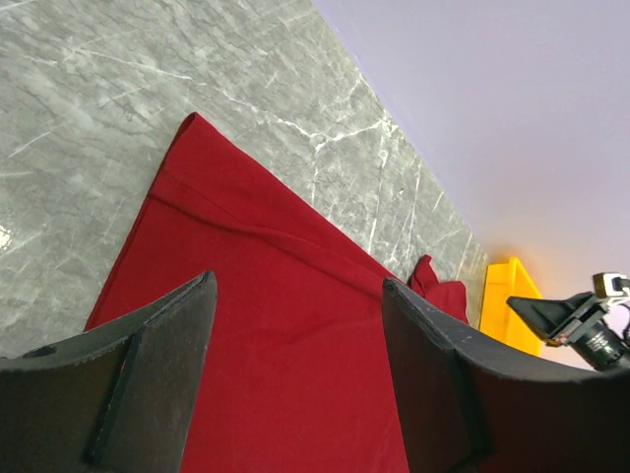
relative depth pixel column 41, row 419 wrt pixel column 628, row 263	-69 centimeters.
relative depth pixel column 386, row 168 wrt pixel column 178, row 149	25 centimeters.
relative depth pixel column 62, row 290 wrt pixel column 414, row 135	-36 centimeters.
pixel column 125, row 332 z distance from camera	9 centimeters.
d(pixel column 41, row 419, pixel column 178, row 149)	29 centimeters.
